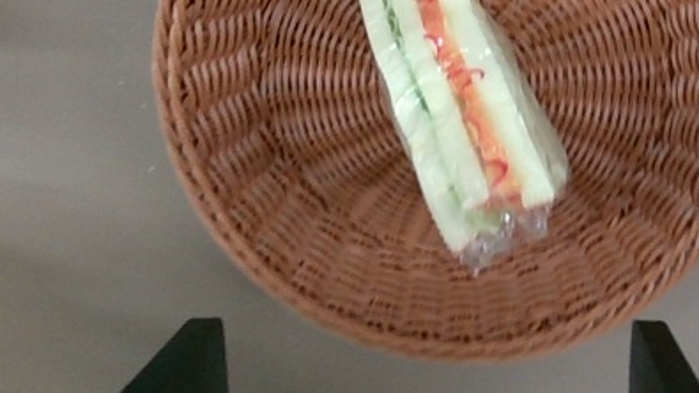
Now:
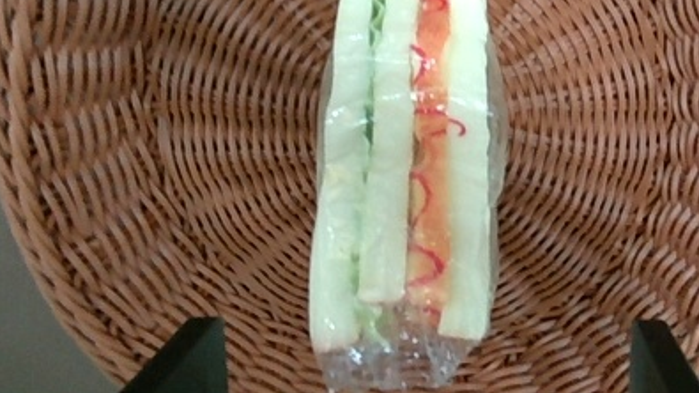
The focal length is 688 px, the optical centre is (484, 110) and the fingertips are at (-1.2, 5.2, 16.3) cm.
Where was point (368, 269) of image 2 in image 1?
[460, 189]
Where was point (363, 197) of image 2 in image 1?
[438, 147]
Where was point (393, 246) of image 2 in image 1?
[469, 168]
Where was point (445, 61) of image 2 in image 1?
[449, 33]
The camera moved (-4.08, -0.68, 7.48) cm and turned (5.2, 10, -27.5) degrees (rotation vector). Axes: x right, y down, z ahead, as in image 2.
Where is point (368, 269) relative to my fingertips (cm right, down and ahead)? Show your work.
In image 1: (460, 189)
Lens distortion: small
Corrected for the turn = (460, 189) rotated by (-5.2, -10, 27.5) degrees = (291, 204)
Parallax in x = 291 - 368 = -77 px
Pixels from centre = 291 - 484 = -193 px
Depth = (focal length × move right - pixels from centre × move ahead) / parallax = (688 × (-4.08) - (-193) × 7.48) / (-77) = (-2807.04 - (-1443.64)) / (-77) = -1363.4 / (-77) = 17.7 cm
Right of the camera = (x - centre x) × depth / focal length = (368 - 484) × 17.7 / 688 = -3.0 cm
Down from the camera = (y - centre y) × depth / focal length = (269 - 110) × 17.7 / 688 = 4.1 cm
From the fingertips = (right, down, depth) - fingertips = (-3.0, 4.1, 17.7) - (-1.2, 5.2, 16.3) = (-1.8, -1.1, 1.4) cm
Between the fingers? no
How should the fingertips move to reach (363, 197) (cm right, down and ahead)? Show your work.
In image 1: (438, 147)
Lens distortion: small
Corrected for the turn = (438, 147) rotated by (-5.2, -10, 27.5) degrees = (291, 154)
Parallax in x = 291 - 363 = -72 px
Pixels from centre = 291 - 484 = -193 px
Depth = (focal length × move right - pixels from centre × move ahead) / parallax = (688 × (-4.08) - (-193) × 7.48) / (-72) = (-2807.04 - (-1443.64)) / (-72) = -1363.4 / (-72) = 18.9 cm
Right of the camera = (x - centre x) × depth / focal length = (363 - 484) × 18.9 / 688 = -3.3 cm
Down from the camera = (y - centre y) × depth / focal length = (197 - 110) × 18.9 / 688 = 2.4 cm
From the fingertips = (right, down, depth) - fingertips = (-3.3, 2.4, 18.9) - (-1.2, 5.2, 16.3) = (-2.1, -2.8, 2.6) cm
Between the fingers? no
